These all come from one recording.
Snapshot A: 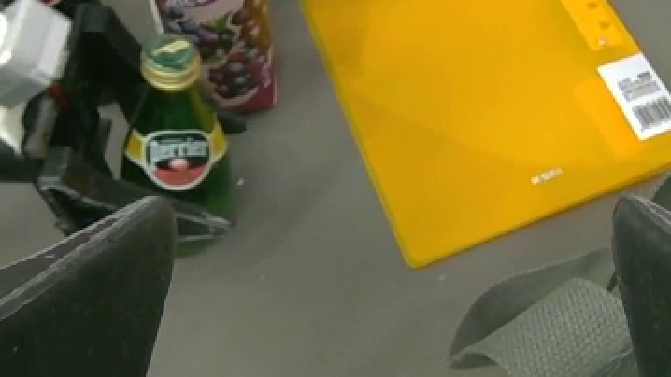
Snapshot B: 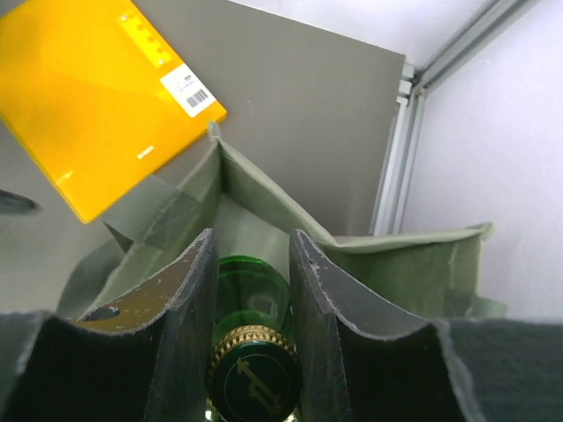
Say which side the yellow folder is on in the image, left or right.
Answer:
left
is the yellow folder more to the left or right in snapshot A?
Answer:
right
